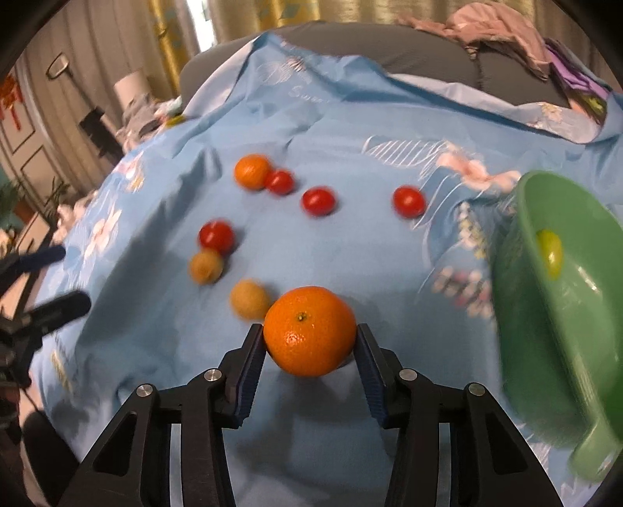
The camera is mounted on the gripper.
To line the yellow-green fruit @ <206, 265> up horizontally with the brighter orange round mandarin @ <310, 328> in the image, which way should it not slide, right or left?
left
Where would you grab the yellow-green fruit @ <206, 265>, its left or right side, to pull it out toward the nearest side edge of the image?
left
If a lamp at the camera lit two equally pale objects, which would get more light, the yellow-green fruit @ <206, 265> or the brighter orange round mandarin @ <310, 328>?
the brighter orange round mandarin
